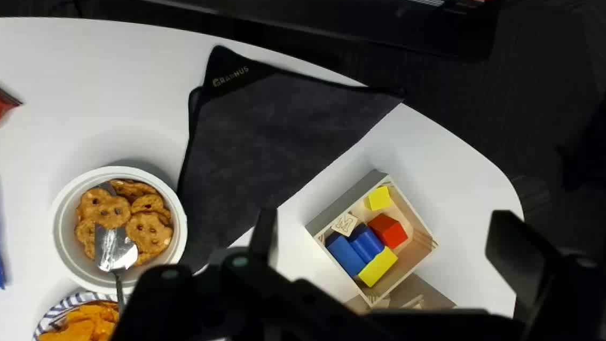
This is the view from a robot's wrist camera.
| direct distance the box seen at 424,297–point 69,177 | 487 millimeters. |
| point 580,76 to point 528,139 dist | 324 millimeters. |
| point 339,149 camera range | 558 millimeters. |
